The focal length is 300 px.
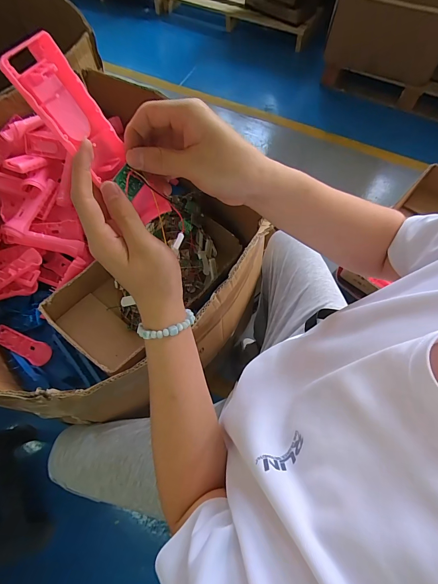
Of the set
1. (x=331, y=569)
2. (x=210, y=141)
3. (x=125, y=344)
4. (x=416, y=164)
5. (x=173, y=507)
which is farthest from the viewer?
(x=416, y=164)

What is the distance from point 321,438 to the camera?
0.190 meters

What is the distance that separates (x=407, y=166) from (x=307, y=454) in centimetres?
182.2

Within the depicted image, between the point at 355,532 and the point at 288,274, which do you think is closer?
the point at 355,532

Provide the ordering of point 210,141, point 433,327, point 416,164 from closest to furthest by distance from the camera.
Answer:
point 433,327, point 210,141, point 416,164

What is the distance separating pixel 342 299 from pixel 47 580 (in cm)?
111.7

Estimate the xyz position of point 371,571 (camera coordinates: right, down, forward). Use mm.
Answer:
(59, 108, 113)

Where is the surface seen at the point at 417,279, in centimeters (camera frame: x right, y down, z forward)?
(17.1, -1.1, 26.3)

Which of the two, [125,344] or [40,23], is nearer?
[125,344]

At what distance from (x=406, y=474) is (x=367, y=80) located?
2.134 meters

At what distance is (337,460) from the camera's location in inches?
6.53

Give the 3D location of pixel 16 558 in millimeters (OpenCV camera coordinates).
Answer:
(-559, 733, 811)

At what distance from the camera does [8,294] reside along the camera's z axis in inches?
27.83

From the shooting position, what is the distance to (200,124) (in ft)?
0.803

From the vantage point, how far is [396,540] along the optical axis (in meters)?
0.114

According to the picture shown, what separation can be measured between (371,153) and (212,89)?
1.290 meters

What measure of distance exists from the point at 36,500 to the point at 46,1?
1.547m

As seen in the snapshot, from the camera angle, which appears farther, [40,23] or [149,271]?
[40,23]

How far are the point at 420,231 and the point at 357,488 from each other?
0.272m

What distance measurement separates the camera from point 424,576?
101 mm

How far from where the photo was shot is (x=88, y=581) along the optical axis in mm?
875

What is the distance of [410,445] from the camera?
0.134m

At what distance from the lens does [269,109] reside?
183.6 centimetres
